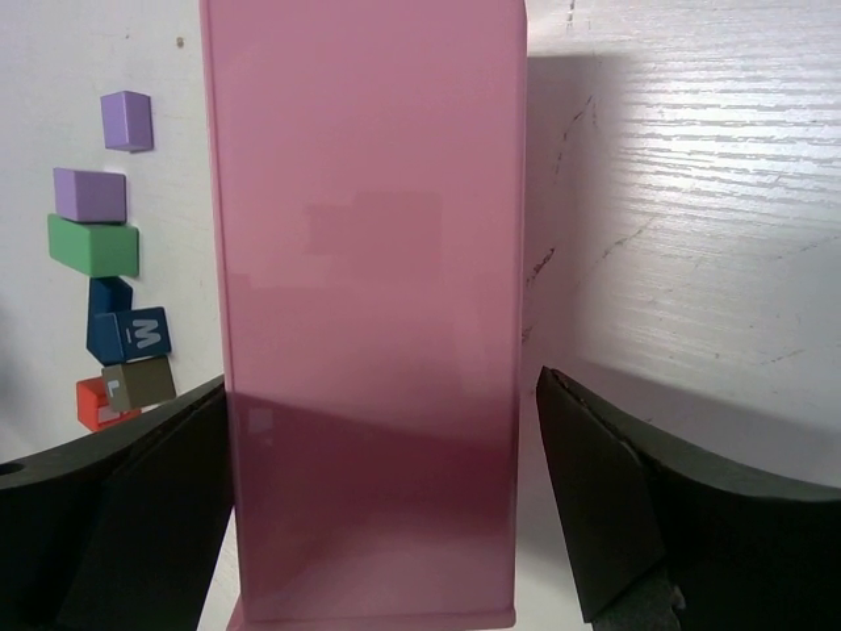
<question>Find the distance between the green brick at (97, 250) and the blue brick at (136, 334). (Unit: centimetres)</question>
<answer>about 5.7 centimetres</answer>
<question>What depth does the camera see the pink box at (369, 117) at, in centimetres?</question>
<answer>about 11.3 centimetres</answer>
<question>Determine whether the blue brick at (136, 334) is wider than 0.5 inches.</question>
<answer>yes</answer>
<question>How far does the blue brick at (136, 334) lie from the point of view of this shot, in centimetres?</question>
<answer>about 31.0 centimetres</answer>
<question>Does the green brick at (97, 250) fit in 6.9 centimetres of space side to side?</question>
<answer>yes</answer>
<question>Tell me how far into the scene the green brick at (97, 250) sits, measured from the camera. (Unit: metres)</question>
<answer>about 0.312 metres</answer>
